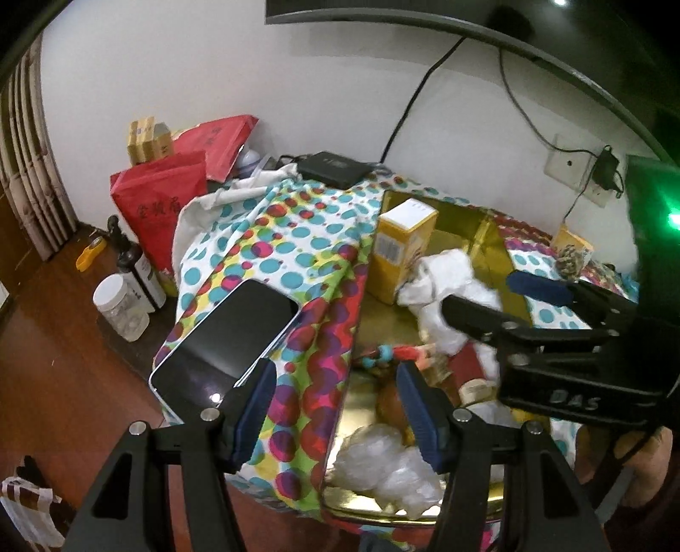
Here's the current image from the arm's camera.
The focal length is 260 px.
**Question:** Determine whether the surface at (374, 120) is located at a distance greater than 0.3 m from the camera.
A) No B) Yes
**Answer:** B

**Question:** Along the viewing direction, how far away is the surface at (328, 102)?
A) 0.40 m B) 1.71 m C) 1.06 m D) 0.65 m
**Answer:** A

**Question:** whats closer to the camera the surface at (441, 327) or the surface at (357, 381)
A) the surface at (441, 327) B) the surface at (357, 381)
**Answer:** A

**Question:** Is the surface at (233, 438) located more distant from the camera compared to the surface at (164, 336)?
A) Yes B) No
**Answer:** B

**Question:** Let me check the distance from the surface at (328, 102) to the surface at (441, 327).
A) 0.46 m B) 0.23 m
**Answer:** A

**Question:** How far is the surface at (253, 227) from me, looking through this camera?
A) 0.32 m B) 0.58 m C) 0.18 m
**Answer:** A

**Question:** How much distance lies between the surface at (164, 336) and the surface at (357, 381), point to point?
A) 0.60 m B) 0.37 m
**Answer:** B

